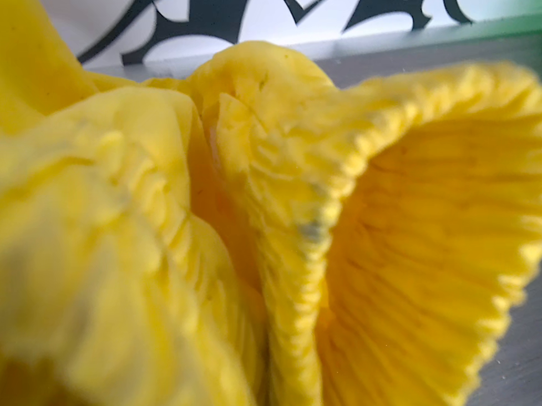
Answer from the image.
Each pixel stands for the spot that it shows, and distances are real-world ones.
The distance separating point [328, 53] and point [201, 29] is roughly 5.8 inches.
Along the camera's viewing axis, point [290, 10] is 15.3 inches out.
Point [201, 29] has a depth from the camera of 14.6 inches.
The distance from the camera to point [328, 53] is 17.1 inches.
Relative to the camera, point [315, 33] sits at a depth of 17.1 inches.
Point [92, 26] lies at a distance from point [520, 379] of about 20.2 inches.
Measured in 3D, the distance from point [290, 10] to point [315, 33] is 2.1 inches.
